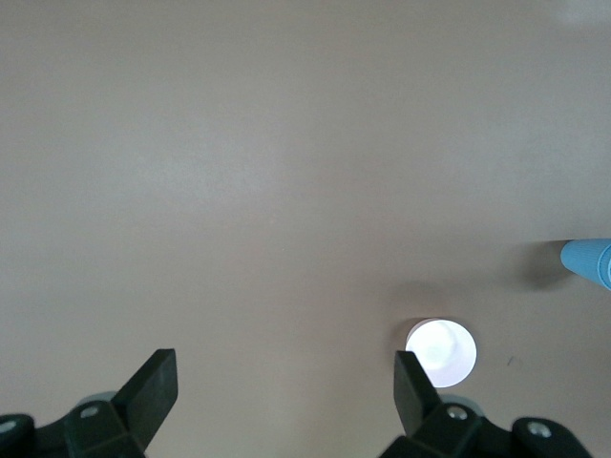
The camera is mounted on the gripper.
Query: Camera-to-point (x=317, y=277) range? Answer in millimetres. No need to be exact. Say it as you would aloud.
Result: Six hundred fifty-one millimetres
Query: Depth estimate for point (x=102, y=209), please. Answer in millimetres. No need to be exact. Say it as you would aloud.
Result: Six hundred fifty-six millimetres
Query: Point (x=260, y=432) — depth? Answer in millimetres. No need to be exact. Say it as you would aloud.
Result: Six hundred eighty-six millimetres
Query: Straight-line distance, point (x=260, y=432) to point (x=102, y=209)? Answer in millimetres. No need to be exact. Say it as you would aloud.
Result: Five hundred millimetres
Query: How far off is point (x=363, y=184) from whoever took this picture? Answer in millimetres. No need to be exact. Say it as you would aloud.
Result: Six hundred thirty-one millimetres
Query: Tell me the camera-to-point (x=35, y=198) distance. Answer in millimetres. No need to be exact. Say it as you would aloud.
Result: Six hundred fifty-nine millimetres
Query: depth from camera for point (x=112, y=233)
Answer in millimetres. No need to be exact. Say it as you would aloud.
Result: Six hundred sixty millimetres
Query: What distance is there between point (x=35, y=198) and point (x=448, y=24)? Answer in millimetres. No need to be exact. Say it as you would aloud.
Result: Seven hundred seventy-three millimetres
